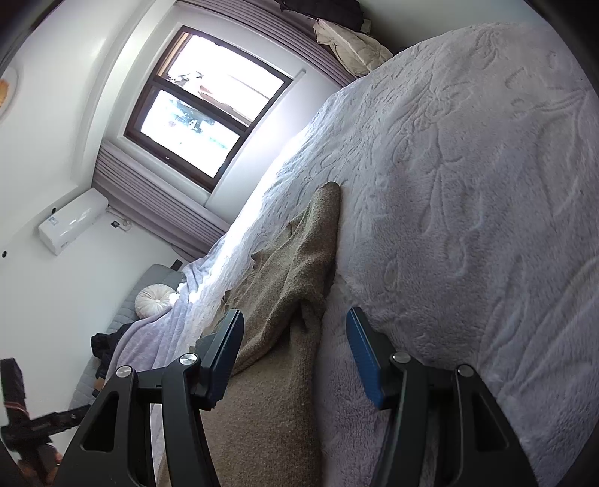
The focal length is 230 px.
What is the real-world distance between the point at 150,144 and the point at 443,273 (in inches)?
113.21

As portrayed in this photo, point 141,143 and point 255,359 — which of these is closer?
point 255,359

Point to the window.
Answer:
(210,112)

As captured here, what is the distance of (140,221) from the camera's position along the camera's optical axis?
7.582ft

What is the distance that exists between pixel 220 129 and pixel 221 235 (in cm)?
112.6

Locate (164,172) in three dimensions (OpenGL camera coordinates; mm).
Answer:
(-1395, 914, -2101)

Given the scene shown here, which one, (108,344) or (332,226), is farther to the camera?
(108,344)

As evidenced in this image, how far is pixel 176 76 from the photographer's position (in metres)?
1.627

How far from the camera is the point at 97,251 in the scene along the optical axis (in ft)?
5.709

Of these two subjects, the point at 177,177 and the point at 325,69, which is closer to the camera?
the point at 325,69

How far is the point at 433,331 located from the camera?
78 mm

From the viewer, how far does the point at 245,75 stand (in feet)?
5.513

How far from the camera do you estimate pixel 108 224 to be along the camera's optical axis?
202.2cm

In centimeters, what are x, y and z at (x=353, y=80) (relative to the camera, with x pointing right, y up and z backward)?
(49.6, 143.6, -143.4)

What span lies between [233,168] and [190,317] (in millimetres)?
1525

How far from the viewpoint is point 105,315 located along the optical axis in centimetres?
145.4

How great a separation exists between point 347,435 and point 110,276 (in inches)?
95.92

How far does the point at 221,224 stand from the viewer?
2328mm
